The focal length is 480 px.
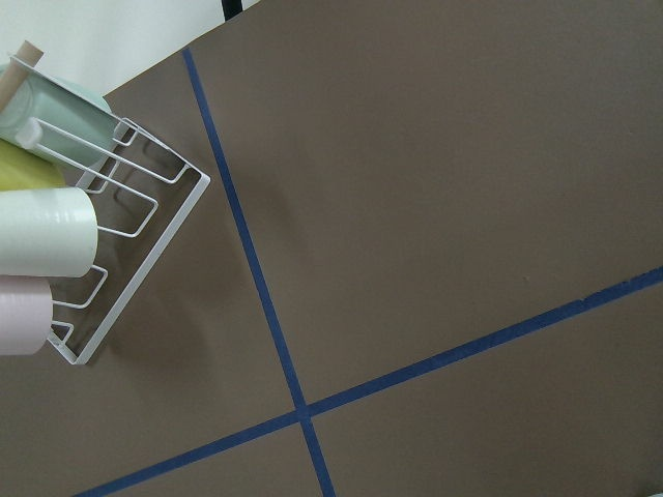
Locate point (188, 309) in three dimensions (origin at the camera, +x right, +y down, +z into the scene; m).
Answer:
(-0.135, 0.054, 0.452)

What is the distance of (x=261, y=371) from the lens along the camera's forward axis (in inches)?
16.44

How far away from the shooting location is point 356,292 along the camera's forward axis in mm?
404

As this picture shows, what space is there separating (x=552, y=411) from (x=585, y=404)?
23mm

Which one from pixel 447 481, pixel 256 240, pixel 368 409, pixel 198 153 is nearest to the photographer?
pixel 447 481

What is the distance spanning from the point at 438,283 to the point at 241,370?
186 mm

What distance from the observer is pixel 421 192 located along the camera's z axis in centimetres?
40.3

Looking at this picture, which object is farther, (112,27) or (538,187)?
(112,27)

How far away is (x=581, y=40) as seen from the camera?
38.5 cm

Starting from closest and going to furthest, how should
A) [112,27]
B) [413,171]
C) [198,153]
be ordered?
[413,171] < [198,153] < [112,27]

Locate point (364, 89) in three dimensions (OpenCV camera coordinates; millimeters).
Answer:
(29, -147, 437)

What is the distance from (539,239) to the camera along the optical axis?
1.205 ft

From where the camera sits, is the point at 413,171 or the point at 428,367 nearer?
the point at 428,367

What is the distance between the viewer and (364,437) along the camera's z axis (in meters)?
0.381

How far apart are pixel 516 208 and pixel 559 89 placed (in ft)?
0.337

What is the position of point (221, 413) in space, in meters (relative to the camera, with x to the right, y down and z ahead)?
(-0.097, 0.142, 0.422)

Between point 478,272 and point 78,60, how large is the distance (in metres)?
0.658

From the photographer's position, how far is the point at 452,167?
15.69 inches

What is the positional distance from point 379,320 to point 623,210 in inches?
7.84

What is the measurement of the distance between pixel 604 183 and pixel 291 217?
0.253m

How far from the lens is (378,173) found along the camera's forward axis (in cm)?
41.8

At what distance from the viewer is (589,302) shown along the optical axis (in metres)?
0.349

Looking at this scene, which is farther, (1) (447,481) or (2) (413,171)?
(2) (413,171)
